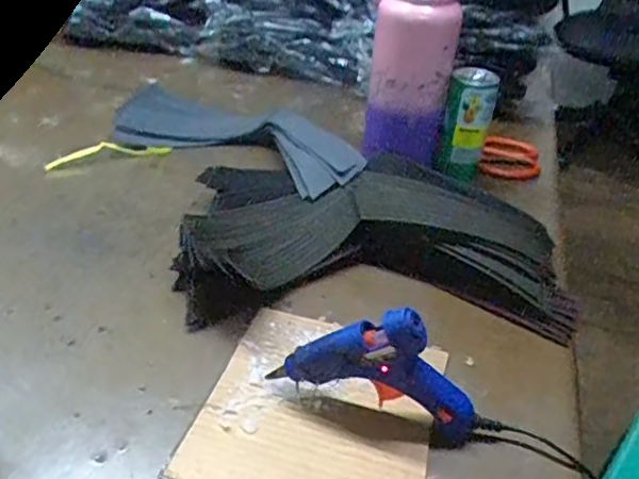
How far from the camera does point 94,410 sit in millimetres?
427

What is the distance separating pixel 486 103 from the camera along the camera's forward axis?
2.144 ft

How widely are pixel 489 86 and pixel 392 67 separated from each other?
0.342ft

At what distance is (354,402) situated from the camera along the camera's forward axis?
44.3 centimetres

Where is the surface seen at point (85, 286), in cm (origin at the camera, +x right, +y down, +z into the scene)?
(-20.1, 4.1, 52.9)

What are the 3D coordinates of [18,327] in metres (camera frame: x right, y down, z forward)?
(-0.237, 0.069, 0.485)

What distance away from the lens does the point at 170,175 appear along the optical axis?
26.83 inches

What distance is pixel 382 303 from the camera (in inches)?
21.44

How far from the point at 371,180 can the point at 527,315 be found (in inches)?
7.76

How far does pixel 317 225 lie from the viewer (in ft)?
1.932

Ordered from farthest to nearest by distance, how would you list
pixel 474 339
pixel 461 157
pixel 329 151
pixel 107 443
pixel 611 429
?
1. pixel 611 429
2. pixel 461 157
3. pixel 329 151
4. pixel 474 339
5. pixel 107 443

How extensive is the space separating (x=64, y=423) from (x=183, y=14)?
70.5 cm

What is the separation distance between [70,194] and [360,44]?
444 mm

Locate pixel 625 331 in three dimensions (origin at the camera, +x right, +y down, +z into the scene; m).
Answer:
(0.732, 0.220, 1.472)

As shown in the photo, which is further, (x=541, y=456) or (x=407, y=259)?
(x=407, y=259)

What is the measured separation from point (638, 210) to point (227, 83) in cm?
147.5

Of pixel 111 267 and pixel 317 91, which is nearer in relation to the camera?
pixel 111 267

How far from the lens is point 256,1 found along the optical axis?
90.3 centimetres

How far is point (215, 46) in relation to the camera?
3.146 ft

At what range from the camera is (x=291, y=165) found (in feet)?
2.132

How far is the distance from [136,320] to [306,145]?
10.37 inches

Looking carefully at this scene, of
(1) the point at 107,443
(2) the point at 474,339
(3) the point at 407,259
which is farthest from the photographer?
(3) the point at 407,259

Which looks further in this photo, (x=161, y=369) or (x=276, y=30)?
(x=276, y=30)
